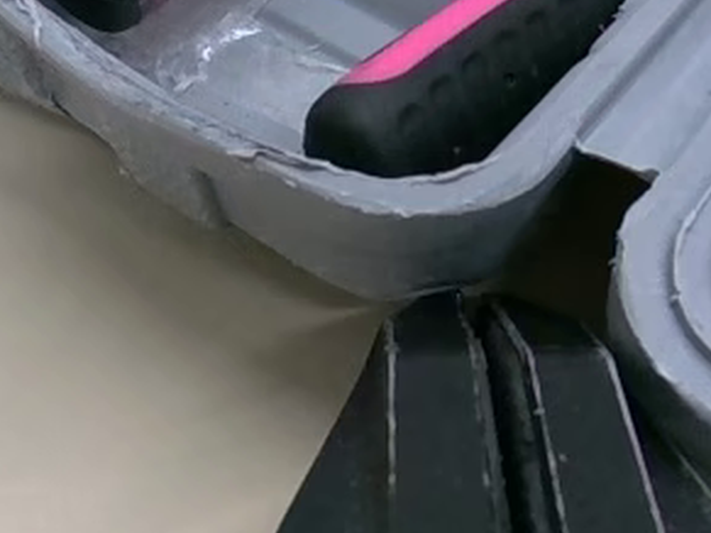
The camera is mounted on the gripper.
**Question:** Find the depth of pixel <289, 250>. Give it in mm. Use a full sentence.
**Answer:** Pixel <289, 250> has a depth from the camera of 94 millimeters.

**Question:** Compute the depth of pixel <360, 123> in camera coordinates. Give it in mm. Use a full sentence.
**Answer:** Pixel <360, 123> has a depth from the camera of 87 millimeters.

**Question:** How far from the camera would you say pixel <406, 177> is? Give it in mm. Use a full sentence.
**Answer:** Pixel <406, 177> has a depth from the camera of 88 millimeters.

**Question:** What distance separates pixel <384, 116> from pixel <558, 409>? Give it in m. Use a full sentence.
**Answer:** Pixel <384, 116> and pixel <558, 409> are 0.032 meters apart.

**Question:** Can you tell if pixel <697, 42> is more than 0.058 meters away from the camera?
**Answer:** Yes.

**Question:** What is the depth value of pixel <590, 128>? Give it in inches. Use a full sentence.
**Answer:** The z-distance from the camera to pixel <590, 128> is 3.3 inches.

